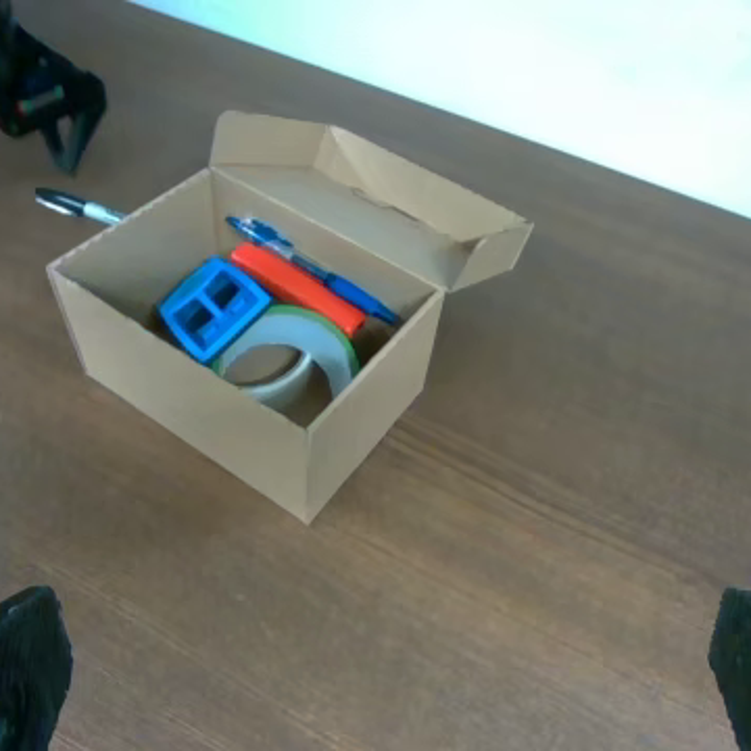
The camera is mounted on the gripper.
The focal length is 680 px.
> In the approach direction, what's the distance between the fingertips and the white tape roll at 293,326?
a) 32.2 centimeters
b) 45.4 centimeters
a
> In the approach direction, what's the distance between the fingertips and the blue block at 220,299?
a) 63.2 centimeters
b) 31.7 centimeters
b
> quick check: the white tape roll at 293,326 left or right of the tool tip
a) left
b) right
a
